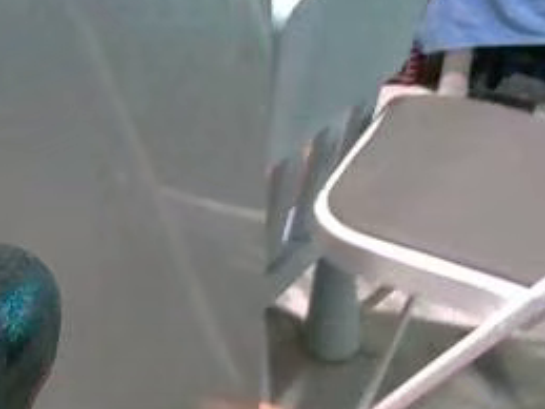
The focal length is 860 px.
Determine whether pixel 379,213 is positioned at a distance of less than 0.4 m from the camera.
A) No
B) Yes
A
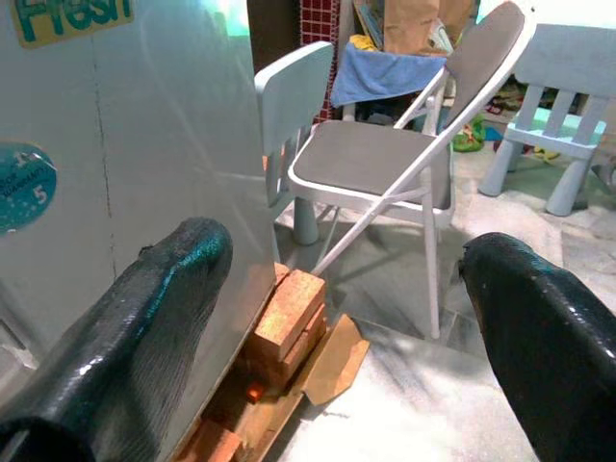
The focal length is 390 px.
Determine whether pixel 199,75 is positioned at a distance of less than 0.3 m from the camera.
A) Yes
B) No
B
